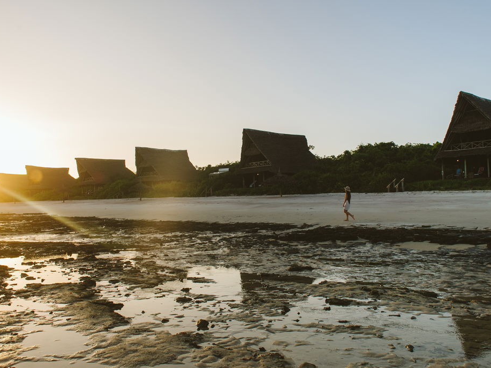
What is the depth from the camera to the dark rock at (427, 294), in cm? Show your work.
Opposite edges: (412, 291), (438, 295)
Physical span parallel to the image plane ≈ 28.7 cm
Span in the image = √((438 − 412)² + (295 − 291)²) = 26 px
Focal length ≈ 390 px
Distance from the camera = focal length × physical span ÷ span in the image = 390 × 28.7 ÷ 26 = 430.5 cm
